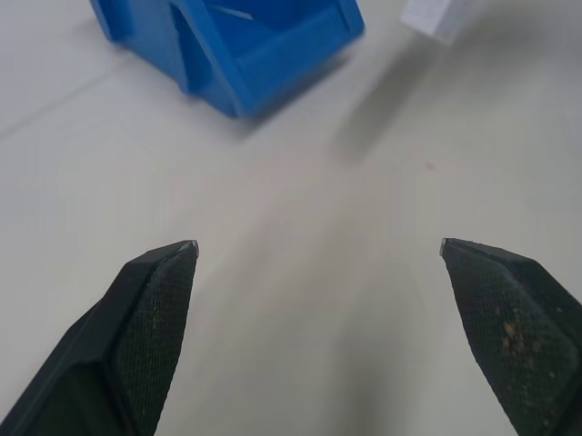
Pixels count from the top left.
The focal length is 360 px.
The camera sees point (397, 105) at a depth of 26.9 cm.
The camera sees point (392, 383) at a depth of 15.4 cm.
The camera sees point (293, 68) at a depth of 23.7 cm.
The camera sees point (149, 419) at a depth of 6.8 cm.
The camera sees point (323, 149) at a depth of 24.1 cm.
The camera sees point (320, 34) at a depth of 24.6 cm.
In camera coordinates, point (66, 337) has a depth of 6.3 cm.
